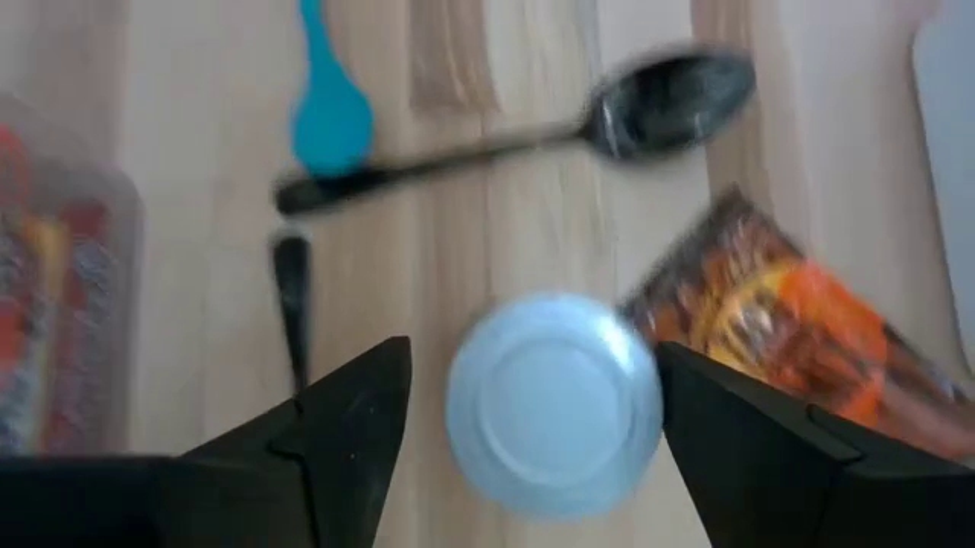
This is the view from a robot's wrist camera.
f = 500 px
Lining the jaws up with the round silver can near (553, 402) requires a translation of 0.2 cm right and 0.1 cm down.
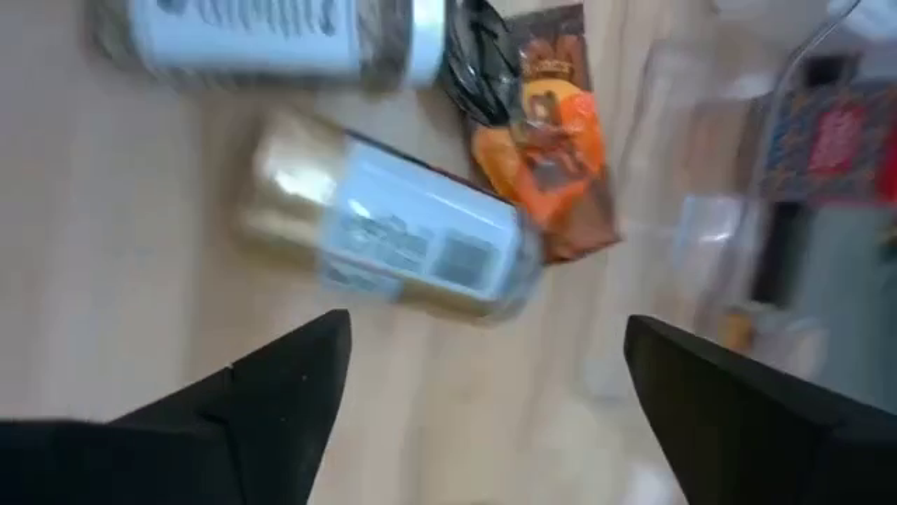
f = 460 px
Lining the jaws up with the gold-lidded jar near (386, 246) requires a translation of 3.3 cm left and 0.3 cm up.
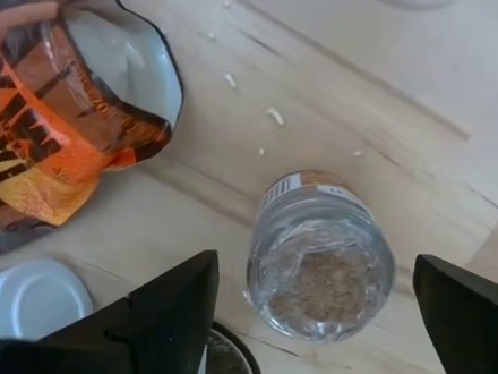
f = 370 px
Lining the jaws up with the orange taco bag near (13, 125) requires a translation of 10.3 cm left and 3.8 cm up.
